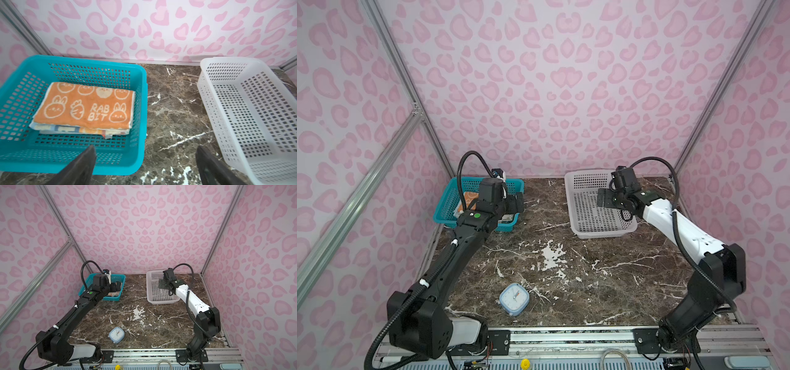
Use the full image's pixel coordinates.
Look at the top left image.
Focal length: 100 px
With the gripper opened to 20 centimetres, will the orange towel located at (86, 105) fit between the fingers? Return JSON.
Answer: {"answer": true}
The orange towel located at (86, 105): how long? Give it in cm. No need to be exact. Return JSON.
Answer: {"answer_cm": 25}
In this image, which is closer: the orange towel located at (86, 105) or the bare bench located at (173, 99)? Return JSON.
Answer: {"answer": "orange towel"}
